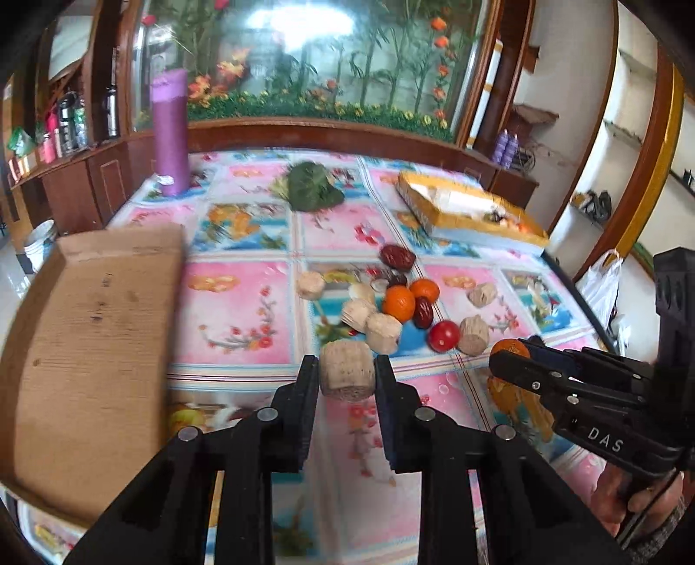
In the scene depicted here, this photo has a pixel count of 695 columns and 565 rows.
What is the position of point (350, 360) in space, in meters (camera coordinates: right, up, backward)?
(0.002, -0.028, -0.108)

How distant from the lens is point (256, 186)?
1.384 feet

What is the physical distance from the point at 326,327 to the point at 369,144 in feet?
3.982

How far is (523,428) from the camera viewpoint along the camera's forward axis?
0.608 ft

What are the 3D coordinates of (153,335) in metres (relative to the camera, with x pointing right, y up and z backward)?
(-0.169, -0.038, -0.188)

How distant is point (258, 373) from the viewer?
0.195 meters

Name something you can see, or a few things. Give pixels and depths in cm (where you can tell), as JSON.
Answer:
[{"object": "flowery tablecloth", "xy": [243, 304], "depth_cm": 24.0}, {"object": "brown cardboard box", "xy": [91, 348]}, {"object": "pale round chunk", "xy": [348, 375], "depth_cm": 10.4}]

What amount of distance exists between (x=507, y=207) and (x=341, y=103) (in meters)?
0.989

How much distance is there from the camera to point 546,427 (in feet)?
0.607

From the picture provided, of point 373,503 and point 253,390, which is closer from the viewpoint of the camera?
point 373,503

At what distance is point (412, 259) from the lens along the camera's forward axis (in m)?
0.299

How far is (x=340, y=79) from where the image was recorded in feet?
3.242

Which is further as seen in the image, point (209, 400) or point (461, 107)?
point (461, 107)

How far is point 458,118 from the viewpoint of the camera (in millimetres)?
1174

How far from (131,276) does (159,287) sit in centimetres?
4.4

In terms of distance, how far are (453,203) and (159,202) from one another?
55.8 cm

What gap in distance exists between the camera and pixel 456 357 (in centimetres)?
23.7

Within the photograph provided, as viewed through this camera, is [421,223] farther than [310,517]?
Yes
